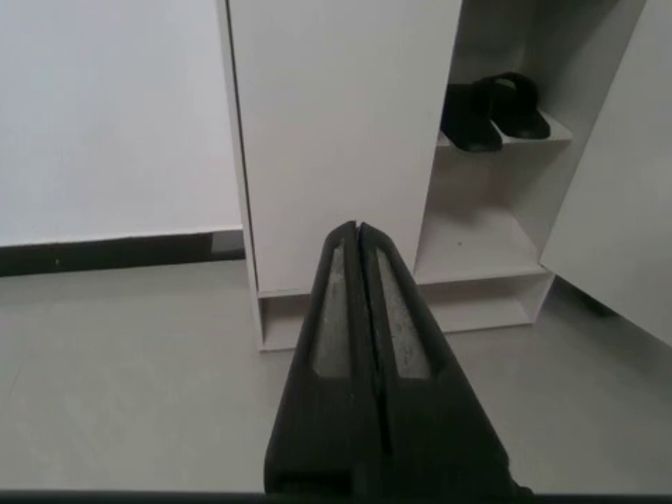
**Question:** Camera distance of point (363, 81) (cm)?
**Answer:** 60.3 cm

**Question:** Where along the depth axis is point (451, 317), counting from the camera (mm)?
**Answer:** 979 mm

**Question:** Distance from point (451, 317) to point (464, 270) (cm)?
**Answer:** 13.3 cm

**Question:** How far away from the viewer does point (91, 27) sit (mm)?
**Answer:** 784 mm

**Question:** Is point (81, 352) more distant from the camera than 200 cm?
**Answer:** no

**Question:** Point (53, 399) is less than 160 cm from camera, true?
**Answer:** yes

